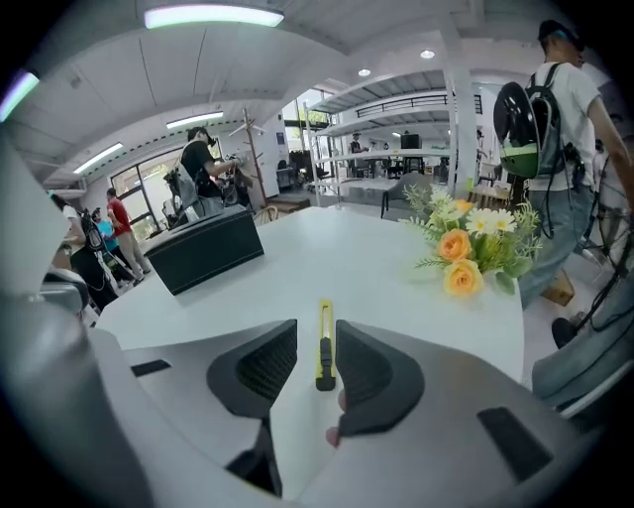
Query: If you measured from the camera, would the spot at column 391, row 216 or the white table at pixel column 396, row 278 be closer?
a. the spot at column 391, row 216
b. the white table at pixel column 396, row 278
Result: b
